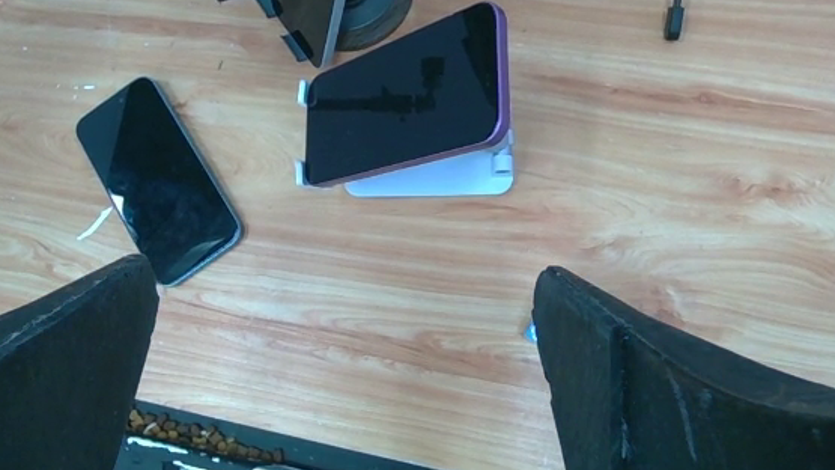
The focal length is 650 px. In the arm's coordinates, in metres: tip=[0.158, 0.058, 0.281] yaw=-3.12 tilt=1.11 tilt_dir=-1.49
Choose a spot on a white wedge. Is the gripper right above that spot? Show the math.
White wedge: pixel (443, 180)
Where the gripper would land: (422, 316)
Offset right in the picture: about 0.016 m
Offset up in the picture: about 0.086 m
Picture right, in the arm's axes = (cos(yaw), sin(yaw)) = (cos(-3.12), sin(-3.12)) = (-1.000, -0.022)
Picture up, in the arm's axes = (-sin(yaw), cos(yaw)) = (0.022, -1.000)
Move = offset right * picture right + offset up * picture up = 0.016 * (-1.000, -0.022) + 0.086 * (0.022, -1.000) = (-0.014, -0.086) m
New position = tip + move = (0.158, 0.058) + (-0.014, -0.086) = (0.144, -0.028) m
Length of the move = sqrt((-0.014)^2 + (-0.086)^2) = 0.087 m
Lined up (within 0.02 m)? 0.087 >= 0.02, so no
